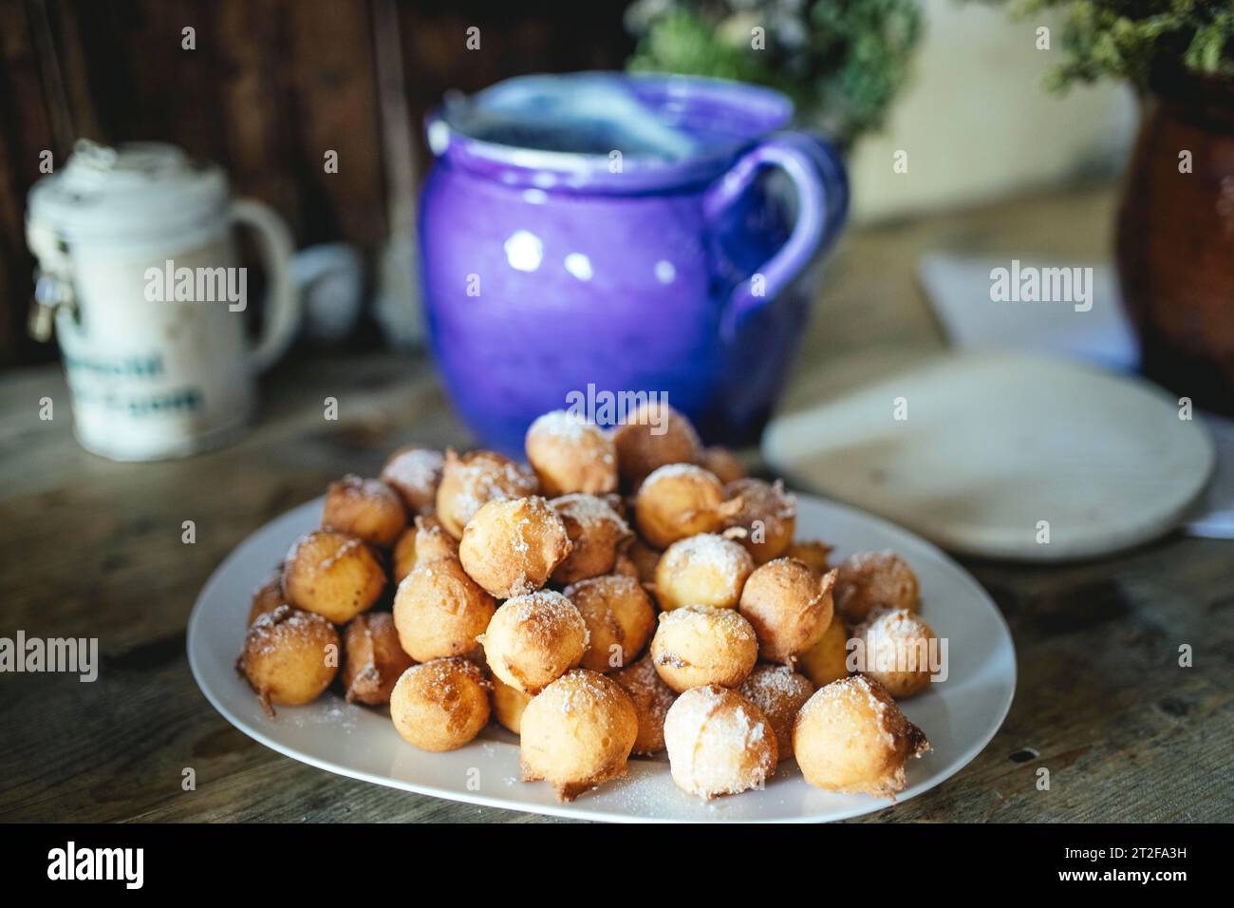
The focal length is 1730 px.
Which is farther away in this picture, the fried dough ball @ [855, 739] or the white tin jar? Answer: white tin jar
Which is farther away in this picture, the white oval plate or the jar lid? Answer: jar lid
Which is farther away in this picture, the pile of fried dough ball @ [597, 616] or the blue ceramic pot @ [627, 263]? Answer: blue ceramic pot
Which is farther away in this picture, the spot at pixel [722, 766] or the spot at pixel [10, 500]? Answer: spot at pixel [10, 500]
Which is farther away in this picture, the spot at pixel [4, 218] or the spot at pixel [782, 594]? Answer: spot at pixel [4, 218]
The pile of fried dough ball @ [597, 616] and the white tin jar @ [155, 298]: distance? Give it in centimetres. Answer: 35.5
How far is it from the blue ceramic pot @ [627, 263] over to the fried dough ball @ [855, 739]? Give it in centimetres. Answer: 30.9
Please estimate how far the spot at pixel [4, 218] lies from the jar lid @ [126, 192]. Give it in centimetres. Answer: 17.0
